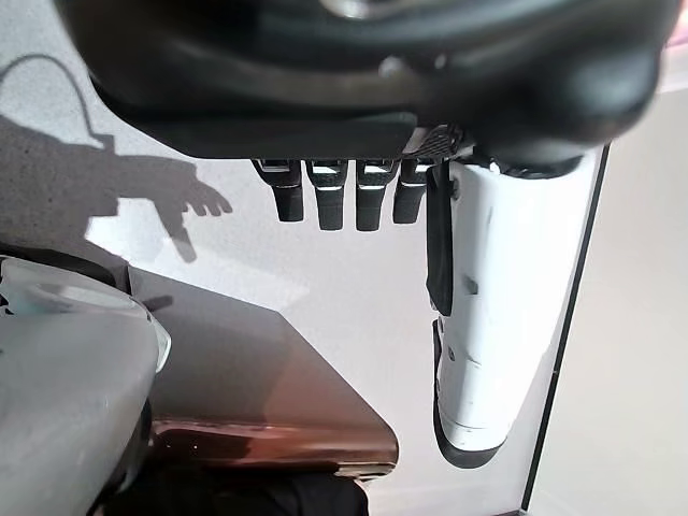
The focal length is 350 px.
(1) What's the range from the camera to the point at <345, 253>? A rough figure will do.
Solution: roughly 72 cm
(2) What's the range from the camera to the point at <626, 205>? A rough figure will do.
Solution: roughly 120 cm
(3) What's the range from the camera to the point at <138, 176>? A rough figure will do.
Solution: roughly 48 cm
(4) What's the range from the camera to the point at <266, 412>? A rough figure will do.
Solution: roughly 30 cm
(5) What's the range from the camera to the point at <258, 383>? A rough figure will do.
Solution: roughly 34 cm
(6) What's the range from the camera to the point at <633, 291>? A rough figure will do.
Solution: roughly 114 cm
